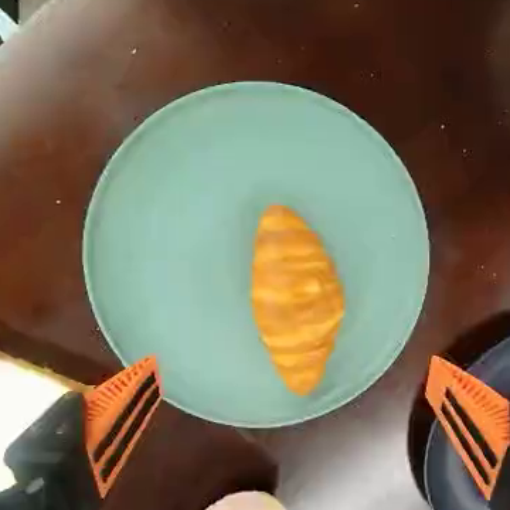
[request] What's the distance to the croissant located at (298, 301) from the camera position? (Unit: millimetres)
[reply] 230 millimetres
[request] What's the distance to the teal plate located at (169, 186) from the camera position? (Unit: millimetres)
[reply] 242 millimetres
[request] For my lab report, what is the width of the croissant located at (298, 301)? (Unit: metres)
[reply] 0.066 metres
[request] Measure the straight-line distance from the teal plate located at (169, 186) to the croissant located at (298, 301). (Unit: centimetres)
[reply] 12.5 centimetres
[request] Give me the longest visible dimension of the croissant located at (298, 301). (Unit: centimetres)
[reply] 13.4 centimetres
